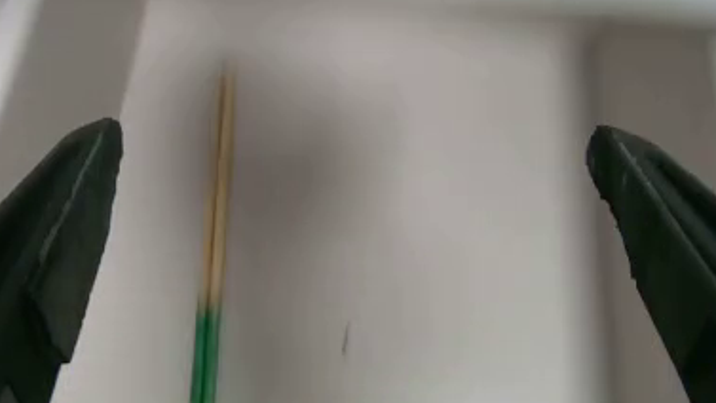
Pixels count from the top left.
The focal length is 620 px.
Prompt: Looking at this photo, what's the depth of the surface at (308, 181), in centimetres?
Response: The surface at (308, 181) sits about 36.6 centimeters away.

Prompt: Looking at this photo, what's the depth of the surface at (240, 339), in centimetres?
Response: The surface at (240, 339) sits about 33.5 centimeters away.

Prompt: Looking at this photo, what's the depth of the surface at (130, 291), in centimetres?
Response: The surface at (130, 291) sits about 34.2 centimeters away.

